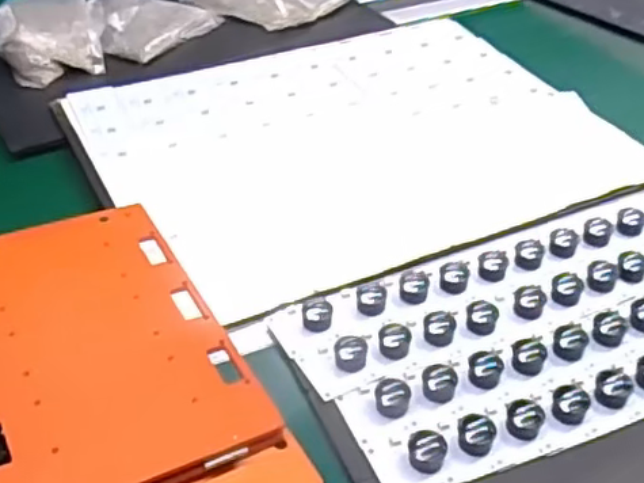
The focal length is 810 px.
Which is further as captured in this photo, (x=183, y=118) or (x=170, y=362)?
(x=183, y=118)

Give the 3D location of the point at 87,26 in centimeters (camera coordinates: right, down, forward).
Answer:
(-26.0, -23.8, 87.9)

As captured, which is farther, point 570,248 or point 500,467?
point 570,248

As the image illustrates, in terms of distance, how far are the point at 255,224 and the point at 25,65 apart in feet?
1.16

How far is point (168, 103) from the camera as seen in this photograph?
0.80 metres

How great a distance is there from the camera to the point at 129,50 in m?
0.89

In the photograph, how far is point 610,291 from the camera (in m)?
0.60

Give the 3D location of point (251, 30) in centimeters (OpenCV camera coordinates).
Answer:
(-8.3, -24.7, 93.6)

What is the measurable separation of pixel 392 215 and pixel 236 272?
0.15 m

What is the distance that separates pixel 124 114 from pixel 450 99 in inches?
13.08

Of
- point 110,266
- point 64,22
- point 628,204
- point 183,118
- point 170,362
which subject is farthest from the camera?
point 64,22

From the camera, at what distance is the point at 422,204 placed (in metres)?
0.69

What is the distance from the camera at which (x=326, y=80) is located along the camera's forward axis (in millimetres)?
847

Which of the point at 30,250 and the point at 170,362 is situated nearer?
the point at 170,362

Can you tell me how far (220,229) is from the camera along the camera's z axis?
2.190ft

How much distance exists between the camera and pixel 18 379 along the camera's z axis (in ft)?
1.51

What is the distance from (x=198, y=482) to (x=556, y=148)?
18.98 inches

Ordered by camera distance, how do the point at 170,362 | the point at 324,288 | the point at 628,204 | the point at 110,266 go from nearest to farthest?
the point at 170,362, the point at 110,266, the point at 324,288, the point at 628,204

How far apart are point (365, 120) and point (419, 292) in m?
0.26

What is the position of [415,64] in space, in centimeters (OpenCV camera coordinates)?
(10.1, -19.2, 87.4)

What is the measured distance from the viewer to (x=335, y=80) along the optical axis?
0.84m

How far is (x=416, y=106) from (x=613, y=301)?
309mm

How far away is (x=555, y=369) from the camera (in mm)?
545
